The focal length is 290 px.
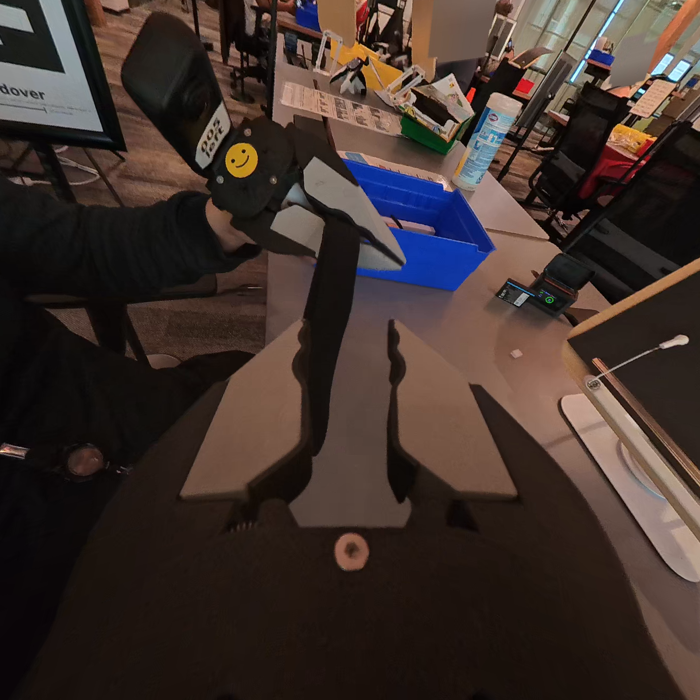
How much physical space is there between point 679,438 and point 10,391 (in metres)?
0.592

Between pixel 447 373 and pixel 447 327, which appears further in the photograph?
pixel 447 327

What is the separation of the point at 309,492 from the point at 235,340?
1.110 m

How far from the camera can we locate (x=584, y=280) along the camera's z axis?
55.4 cm

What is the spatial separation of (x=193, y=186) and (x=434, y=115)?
1668 millimetres

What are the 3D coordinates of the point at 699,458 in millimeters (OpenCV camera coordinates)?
(332, 103, 279)

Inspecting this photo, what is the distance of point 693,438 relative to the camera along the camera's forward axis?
285mm

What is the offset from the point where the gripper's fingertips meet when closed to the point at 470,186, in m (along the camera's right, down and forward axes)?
(0.360, -0.472, 0.723)

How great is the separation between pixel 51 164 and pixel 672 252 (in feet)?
6.694

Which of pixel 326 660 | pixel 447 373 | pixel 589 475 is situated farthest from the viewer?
pixel 589 475

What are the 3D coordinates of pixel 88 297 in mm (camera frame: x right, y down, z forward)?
(-336, -67, 377)

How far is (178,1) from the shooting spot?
4903 millimetres

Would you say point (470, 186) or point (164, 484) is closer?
point (164, 484)

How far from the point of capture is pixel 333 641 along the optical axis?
0.040 m

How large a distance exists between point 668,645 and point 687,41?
7.637 meters

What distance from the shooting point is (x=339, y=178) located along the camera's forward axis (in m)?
0.214

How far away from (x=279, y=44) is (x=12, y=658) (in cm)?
247.6

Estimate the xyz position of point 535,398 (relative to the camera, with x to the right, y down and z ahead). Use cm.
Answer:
(27.2, 7.1, 43.1)

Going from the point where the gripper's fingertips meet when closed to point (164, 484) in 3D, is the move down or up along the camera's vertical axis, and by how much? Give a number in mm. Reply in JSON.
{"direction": "down", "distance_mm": 44}

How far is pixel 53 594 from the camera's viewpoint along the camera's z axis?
0.213 metres

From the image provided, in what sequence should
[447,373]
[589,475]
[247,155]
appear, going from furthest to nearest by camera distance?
[589,475]
[247,155]
[447,373]

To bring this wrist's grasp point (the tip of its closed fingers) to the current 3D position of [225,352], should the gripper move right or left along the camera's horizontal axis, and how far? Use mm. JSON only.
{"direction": "left", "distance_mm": 234}

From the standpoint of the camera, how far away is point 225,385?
92 millimetres

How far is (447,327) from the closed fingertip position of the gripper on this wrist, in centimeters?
36.4

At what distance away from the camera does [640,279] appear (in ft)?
4.505

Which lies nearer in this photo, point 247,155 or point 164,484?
point 164,484

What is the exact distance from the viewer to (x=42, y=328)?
0.276 m
